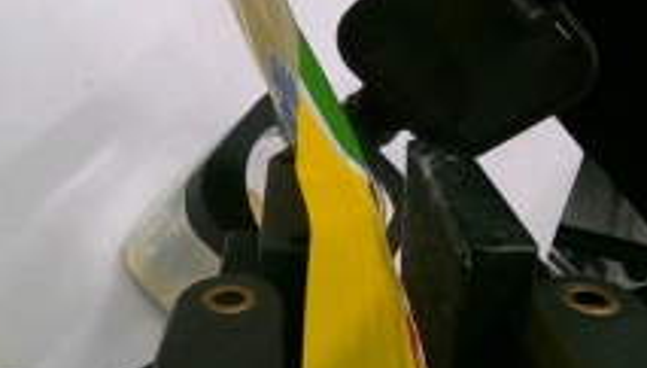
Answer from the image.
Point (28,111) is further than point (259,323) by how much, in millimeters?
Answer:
194 millimeters.
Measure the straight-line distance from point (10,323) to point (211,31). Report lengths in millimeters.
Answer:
172 millimeters.
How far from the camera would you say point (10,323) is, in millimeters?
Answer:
234 millimeters.
